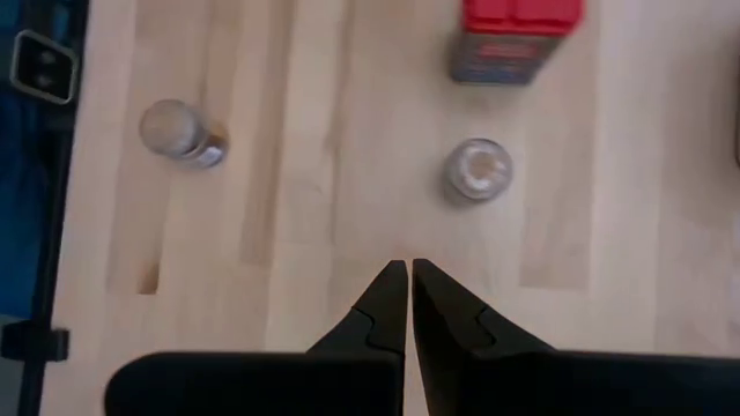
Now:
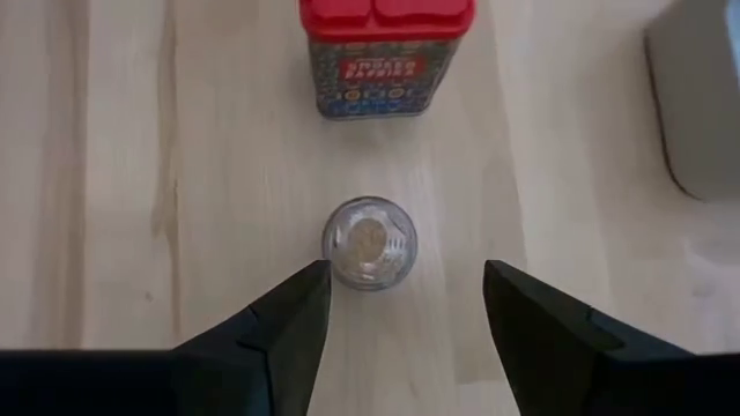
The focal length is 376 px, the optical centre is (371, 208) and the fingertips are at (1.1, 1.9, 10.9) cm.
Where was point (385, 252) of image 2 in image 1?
[492, 176]
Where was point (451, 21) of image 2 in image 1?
[564, 25]
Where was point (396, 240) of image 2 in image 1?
[500, 170]
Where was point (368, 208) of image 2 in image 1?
[484, 146]
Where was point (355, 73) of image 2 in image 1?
[485, 52]
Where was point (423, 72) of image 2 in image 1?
[535, 56]
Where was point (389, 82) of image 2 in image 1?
[508, 61]
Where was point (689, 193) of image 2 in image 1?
out of view
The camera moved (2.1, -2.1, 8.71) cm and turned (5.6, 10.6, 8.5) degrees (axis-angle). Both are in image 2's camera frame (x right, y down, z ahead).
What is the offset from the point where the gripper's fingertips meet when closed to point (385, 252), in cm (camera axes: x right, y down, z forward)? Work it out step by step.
Match in image 1: (492, 176)
Lens distortion: small
With the camera's turn undone = (492, 176) rotated by (-5.6, -10.6, -8.5) degrees = (415, 202)
Disparity in y = 202 - 252 = -50 px
Pixels from centre = 202 - 208 = -6 px
Depth = (focal length * move down - pixels from centre * move ahead) / disparity = (376 * (-2.1) - (-6) * 8.71) / (-50) = (-789.6 - (-52.26)) / (-50) = -737.34 / (-50) = 14.7 cm
Right of the camera = (x - centre x) * depth / focal length = (385 - 371) * 14.7 / 376 = 0.5 cm
Down from the camera = (y - centre y) * depth / focal length = (252 - 208) * 14.7 / 376 = 1.7 cm
Offset = (right, down, depth) - fingertips = (0.5, 1.7, 14.7) - (1.1, 1.9, 10.9) = (-0.6, -0.2, 3.8) cm
Between the fingers? no
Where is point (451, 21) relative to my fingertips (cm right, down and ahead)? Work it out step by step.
Match in image 1: (564, 25)
Lens distortion: small
With the camera's turn undone = (564, 25) rotated by (-5.6, -10.6, -8.5) degrees = (454, 60)
Disparity in y = 60 - 21 = 39 px
Pixels from centre = 60 - 208 = -148 px
Depth = (focal length * move down - pixels from centre * move ahead) / disparity = (376 * (-2.1) - (-148) * 8.71) / 39 = (-789.6 - (-1289.08)) / 39 = 499.48 / 39 = 12.8 cm
Right of the camera = (x - centre x) * depth / focal length = (451 - 371) * 12.8 / 376 = 2.7 cm
Down from the camera = (y - centre y) * depth / focal length = (21 - 208) * 12.8 / 376 = -6.4 cm
Offset = (right, down, depth) - fingertips = (2.7, -6.4, 12.8) - (1.1, 1.9, 10.9) = (1.6, -8.3, 1.9) cm
Between the fingers? no
